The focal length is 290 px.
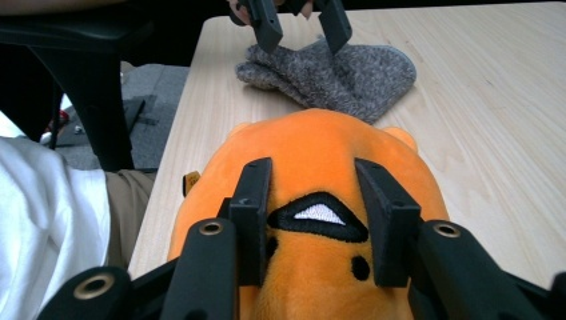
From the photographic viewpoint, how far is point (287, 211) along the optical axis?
0.277 feet

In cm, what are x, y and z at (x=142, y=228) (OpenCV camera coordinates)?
(-10.1, 5.0, 20.8)

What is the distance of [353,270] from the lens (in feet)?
0.251

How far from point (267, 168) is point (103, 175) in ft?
1.065

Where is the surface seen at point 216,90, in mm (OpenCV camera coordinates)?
(-74, -79, 327)

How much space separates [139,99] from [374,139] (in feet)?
5.199

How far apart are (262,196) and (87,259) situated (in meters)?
0.282

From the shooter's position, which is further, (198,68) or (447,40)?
(447,40)

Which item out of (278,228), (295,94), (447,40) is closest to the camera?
(278,228)

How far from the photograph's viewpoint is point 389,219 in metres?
0.071

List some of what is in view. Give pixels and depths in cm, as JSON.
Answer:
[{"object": "orange plush", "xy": [321, 160], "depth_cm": 9.3}]

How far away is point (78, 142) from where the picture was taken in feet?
4.091

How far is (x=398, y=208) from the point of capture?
70mm

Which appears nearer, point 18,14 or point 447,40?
point 18,14

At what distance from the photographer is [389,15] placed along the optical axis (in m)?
0.457

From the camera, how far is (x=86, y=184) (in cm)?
32.2

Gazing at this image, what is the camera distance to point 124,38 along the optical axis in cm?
32.2

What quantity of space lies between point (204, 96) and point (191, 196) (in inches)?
9.41
